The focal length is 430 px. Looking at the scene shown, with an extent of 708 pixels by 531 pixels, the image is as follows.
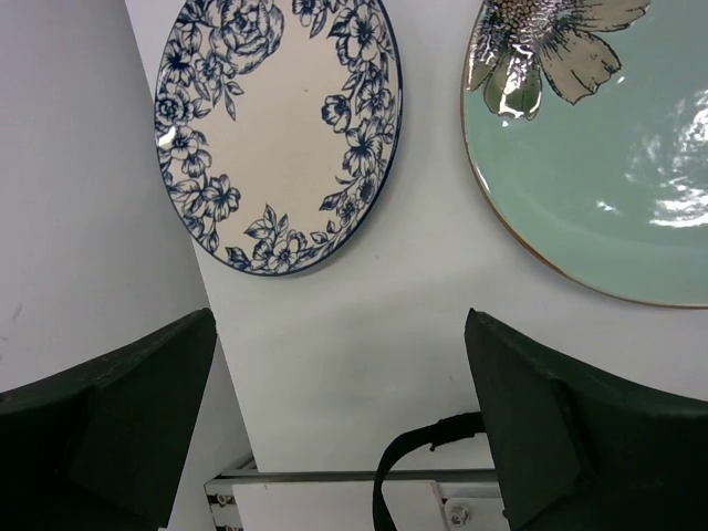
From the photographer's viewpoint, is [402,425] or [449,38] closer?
[449,38]

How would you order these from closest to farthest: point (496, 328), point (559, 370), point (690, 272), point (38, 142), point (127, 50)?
point (559, 370) < point (496, 328) < point (690, 272) < point (38, 142) < point (127, 50)

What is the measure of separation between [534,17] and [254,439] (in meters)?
0.360

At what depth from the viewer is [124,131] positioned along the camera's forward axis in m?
0.420

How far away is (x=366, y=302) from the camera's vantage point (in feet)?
0.963

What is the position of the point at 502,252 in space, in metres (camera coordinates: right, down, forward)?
(0.081, -0.007, 0.243)

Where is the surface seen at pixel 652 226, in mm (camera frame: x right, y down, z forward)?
(139, -19, 203)

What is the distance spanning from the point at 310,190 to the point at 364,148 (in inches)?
1.99

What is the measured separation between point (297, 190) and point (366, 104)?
0.077 metres

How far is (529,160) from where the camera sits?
224 millimetres

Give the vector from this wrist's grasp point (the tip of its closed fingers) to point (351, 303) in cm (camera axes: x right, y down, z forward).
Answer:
(0.2, 0.8, 15.1)

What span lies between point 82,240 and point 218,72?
0.192 m

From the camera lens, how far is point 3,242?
333mm

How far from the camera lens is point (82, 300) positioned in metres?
0.368

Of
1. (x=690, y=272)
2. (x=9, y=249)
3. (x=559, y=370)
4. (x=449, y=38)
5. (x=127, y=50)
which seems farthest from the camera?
(x=127, y=50)

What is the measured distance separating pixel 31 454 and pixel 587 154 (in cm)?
23.8

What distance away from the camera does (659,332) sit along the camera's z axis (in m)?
0.209

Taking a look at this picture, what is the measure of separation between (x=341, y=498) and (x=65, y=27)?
1.586ft

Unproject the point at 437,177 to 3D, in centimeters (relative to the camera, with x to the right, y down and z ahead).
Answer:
(4.7, -5.2, 25.7)

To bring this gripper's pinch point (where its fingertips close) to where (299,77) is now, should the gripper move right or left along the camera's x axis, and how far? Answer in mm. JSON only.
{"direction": "left", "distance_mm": 33}

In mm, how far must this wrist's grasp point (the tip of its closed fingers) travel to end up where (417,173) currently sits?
142

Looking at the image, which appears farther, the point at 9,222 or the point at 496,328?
the point at 9,222

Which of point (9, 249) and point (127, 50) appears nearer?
point (9, 249)

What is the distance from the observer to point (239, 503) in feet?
1.239

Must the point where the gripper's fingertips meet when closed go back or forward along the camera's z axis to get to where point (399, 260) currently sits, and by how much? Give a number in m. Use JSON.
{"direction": "forward", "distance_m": 0.127}

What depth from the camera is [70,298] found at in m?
0.360

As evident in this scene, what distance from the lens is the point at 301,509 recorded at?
1.121ft
